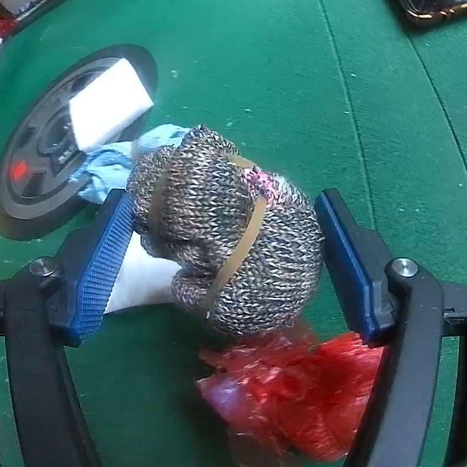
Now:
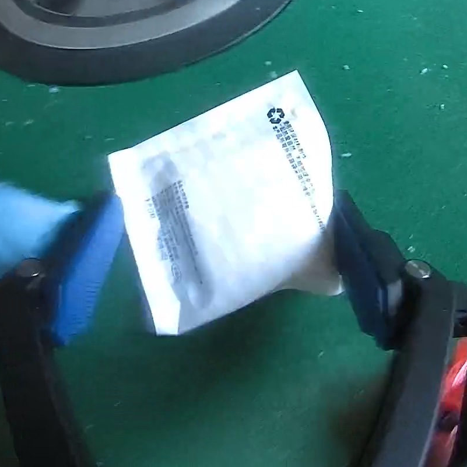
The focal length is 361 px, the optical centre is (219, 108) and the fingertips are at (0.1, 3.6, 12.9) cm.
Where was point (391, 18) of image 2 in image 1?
[212, 98]
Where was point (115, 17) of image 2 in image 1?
[61, 185]
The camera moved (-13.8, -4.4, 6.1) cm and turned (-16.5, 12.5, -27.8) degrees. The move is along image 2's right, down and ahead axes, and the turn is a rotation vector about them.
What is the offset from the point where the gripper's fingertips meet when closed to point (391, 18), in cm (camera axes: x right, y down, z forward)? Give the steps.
Match in image 1: (212, 98)
Lens distortion: too large to triangulate
Depth ≈ 18.8 cm
Right of the camera ≈ 10.0 cm
Down from the camera ≈ -5.2 cm
Offset = (right, down, depth) − fingertips = (10.0, -5.2, 18.8) − (0.1, 3.6, 12.9) = (9.9, -8.8, 5.9) cm
Between the fingers? no
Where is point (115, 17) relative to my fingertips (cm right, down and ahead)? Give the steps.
Match in image 1: (61, 185)
Lens distortion: too large to triangulate
Depth ≈ 18.6 cm
Right of the camera ≈ -5.7 cm
Down from the camera ≈ -4.9 cm
Offset = (right, down, depth) − fingertips = (-5.7, -4.9, 18.6) − (0.1, 3.6, 12.9) = (-5.8, -8.5, 5.7) cm
Between the fingers? no
